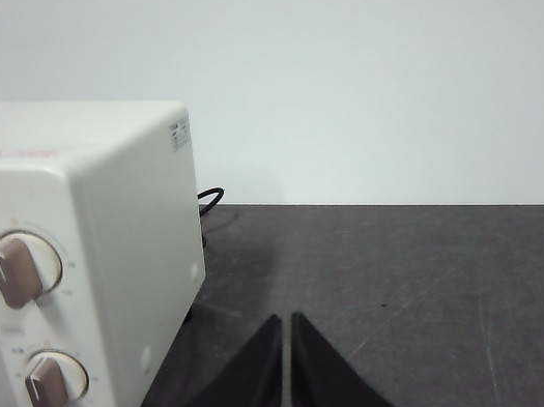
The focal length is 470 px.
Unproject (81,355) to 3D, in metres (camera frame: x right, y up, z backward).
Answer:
(-0.108, -0.087, -0.267)

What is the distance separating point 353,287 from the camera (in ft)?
1.669

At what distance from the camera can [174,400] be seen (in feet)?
1.183

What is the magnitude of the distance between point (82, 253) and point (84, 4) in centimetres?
56.2

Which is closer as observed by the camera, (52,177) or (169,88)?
(52,177)

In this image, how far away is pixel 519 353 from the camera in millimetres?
396

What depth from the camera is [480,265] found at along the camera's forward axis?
1.784 feet

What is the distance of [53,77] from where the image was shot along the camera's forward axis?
2.371 feet

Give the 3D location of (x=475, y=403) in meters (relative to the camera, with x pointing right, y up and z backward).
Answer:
(0.152, -0.150, -0.345)

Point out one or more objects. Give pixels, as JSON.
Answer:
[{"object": "black cable", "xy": [209, 199]}]

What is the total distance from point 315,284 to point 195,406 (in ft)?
1.475

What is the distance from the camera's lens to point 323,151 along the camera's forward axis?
0.722m

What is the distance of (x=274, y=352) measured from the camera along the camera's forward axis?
98mm

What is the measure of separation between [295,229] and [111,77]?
35.9 centimetres

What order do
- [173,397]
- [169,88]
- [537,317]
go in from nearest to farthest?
[173,397] < [537,317] < [169,88]

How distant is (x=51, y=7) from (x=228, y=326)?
1.768ft

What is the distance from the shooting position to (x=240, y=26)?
67.0 cm

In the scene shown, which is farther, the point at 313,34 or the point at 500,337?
the point at 313,34
